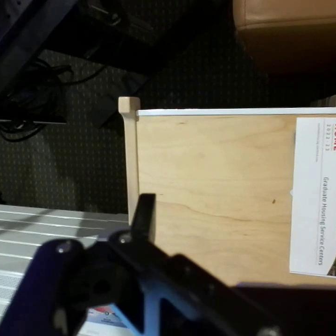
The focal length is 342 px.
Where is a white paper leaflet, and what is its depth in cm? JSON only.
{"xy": [308, 196], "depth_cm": 46.8}
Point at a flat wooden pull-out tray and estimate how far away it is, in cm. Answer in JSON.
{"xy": [217, 163], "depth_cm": 49.6}
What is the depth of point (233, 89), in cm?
113.8
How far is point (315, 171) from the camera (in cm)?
46.0
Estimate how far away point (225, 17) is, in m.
1.110
